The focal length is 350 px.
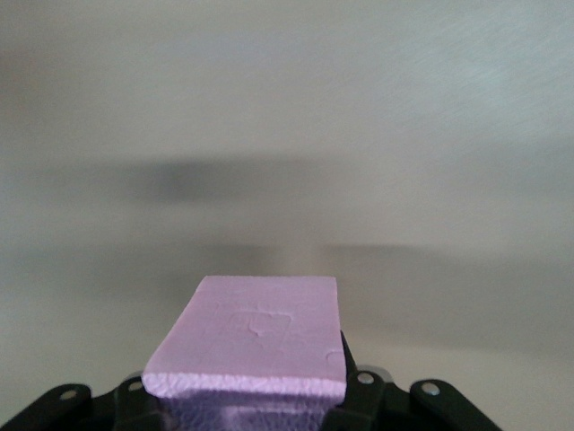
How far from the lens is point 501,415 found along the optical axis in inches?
9.67

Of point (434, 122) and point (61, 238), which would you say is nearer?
point (434, 122)

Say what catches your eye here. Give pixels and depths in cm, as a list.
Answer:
- pink block (256,346): 11.1 cm

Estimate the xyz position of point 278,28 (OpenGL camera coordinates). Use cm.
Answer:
(-0.6, 11.2, -20.5)

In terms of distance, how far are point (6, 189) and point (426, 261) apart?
31.5 cm

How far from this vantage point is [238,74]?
0.215 m

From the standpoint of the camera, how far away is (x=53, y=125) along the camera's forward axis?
246 mm

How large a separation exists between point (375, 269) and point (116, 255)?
194mm

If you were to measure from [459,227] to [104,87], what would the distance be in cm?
25.0

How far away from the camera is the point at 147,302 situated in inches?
10.69

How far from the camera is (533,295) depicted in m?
0.220

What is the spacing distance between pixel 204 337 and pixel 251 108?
0.491 ft

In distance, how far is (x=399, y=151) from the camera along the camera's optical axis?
0.693 ft

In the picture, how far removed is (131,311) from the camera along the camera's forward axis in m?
0.277

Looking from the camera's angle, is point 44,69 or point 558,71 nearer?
point 558,71

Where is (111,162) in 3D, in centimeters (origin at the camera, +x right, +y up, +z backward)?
(-12.6, 3.8, -24.5)

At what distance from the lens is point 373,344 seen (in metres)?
0.248

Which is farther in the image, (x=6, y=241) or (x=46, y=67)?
(x=6, y=241)
